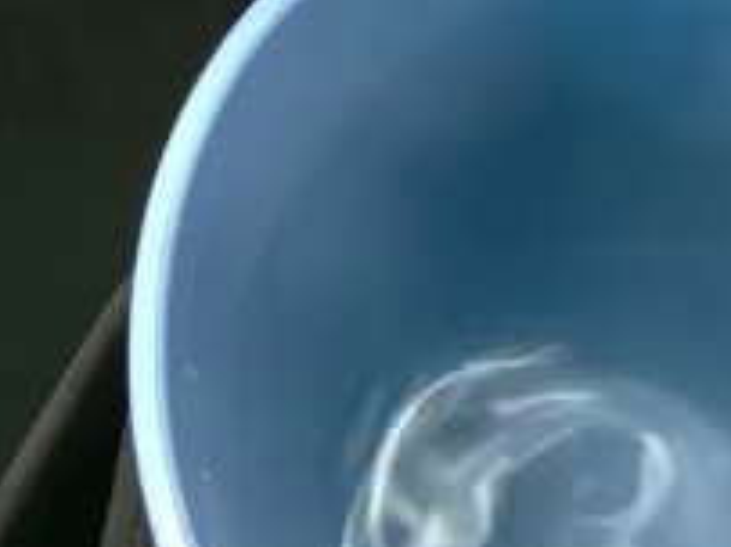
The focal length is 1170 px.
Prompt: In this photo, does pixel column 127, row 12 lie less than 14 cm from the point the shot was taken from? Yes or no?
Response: No.

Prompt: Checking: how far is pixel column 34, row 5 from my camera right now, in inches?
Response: The camera is 12.4 in from pixel column 34, row 5.

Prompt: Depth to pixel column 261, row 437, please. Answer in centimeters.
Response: It's 9.7 cm away.

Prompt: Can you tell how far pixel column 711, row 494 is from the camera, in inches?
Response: It's roughly 4.5 in from the lens.

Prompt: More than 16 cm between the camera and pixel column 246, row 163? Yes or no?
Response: No.

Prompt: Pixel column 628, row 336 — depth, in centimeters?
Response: 12.0 cm from the camera.

